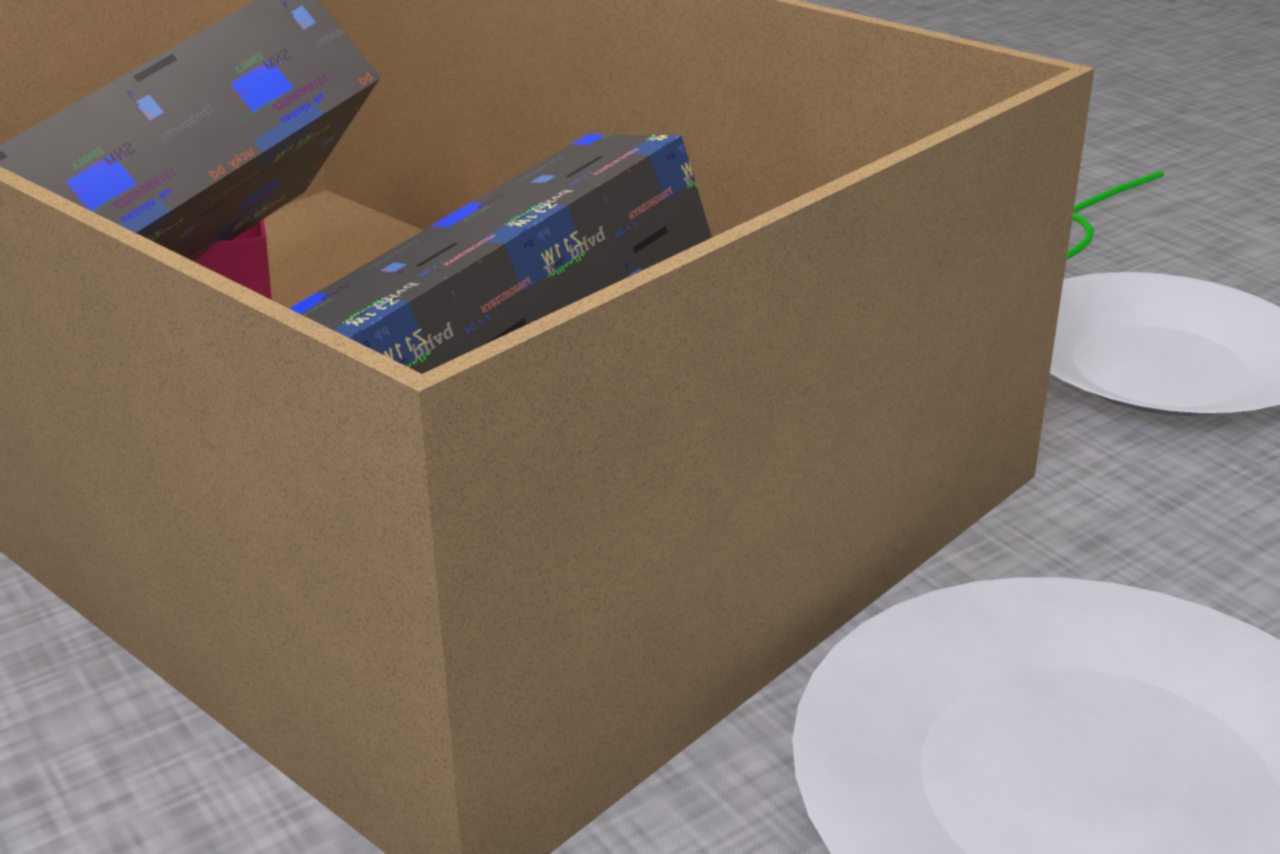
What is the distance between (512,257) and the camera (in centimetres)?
67.8

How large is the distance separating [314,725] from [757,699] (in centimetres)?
19.0

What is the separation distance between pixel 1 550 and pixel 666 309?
16.23 inches

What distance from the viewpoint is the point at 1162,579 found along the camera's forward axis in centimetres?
73.8

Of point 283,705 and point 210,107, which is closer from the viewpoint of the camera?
point 283,705

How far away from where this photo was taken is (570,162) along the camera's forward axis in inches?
29.54

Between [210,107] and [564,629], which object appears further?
[210,107]

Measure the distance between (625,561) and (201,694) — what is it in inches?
8.43

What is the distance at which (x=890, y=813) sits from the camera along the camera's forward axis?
1.946 feet

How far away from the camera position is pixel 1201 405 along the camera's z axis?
0.871 meters

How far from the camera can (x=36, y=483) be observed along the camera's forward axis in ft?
2.275

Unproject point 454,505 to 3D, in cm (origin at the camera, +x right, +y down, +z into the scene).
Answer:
(-5.7, 2.4, 48.0)

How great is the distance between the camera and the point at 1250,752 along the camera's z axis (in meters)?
0.630

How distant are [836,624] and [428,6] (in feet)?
1.685

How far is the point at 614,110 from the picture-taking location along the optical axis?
915 mm

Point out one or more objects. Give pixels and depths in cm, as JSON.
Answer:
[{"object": "plate", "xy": [1168, 343], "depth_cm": 93.5}]

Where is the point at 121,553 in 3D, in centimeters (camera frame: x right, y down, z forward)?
(-22.0, 5.4, 65.6)

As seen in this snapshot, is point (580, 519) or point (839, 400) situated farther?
point (839, 400)
